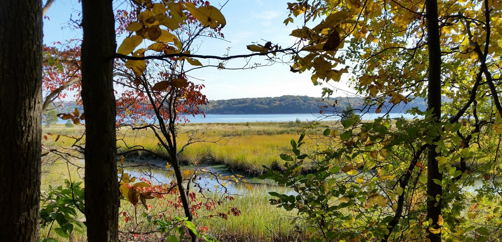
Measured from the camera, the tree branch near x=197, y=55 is 2.31 m away.
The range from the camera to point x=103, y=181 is 2.34 m.
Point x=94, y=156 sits 2.34 m from the camera.
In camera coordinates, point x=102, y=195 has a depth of 2.34 m.
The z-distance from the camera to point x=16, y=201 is 2.36 m.
